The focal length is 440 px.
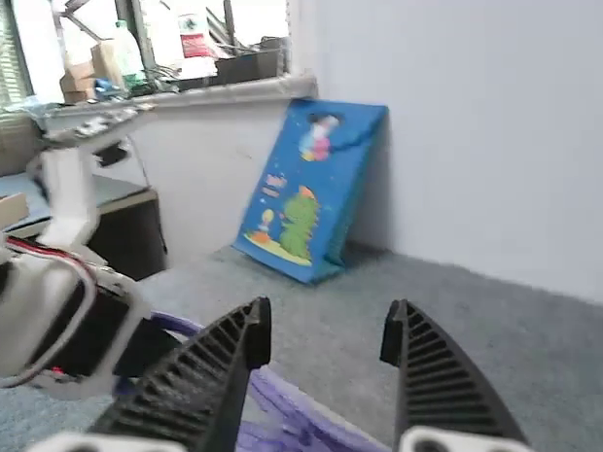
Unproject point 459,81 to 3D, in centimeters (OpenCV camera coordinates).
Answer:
(17.4, -16.0, 48.9)

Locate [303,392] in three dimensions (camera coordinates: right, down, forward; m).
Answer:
(0.002, 0.147, 0.393)

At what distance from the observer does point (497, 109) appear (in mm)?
469

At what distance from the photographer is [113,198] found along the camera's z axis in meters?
1.239

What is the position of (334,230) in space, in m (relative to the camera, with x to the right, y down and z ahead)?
(0.043, 0.006, 0.578)

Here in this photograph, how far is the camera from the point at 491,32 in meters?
0.448

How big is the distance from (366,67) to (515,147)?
216 millimetres

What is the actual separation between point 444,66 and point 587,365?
12.93 inches

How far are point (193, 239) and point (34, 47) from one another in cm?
160.0

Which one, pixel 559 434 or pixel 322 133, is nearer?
pixel 559 434

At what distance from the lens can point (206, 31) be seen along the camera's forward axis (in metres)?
0.975

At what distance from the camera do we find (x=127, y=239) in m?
1.284

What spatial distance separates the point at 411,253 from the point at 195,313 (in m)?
0.299

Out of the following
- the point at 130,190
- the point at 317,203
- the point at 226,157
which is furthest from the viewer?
the point at 130,190

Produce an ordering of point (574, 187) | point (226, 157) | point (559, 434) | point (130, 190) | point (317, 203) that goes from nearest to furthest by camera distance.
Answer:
point (559, 434)
point (574, 187)
point (317, 203)
point (226, 157)
point (130, 190)

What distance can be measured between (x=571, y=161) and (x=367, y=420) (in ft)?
1.029

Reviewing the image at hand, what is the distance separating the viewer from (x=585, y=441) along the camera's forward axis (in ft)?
0.998

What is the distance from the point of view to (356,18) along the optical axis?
1.858 feet

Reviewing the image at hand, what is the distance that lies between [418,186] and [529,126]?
0.504ft

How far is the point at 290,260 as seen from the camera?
60.8 centimetres

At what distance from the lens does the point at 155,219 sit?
130.6 cm

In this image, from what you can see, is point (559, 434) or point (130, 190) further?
point (130, 190)

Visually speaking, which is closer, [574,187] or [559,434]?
[559,434]
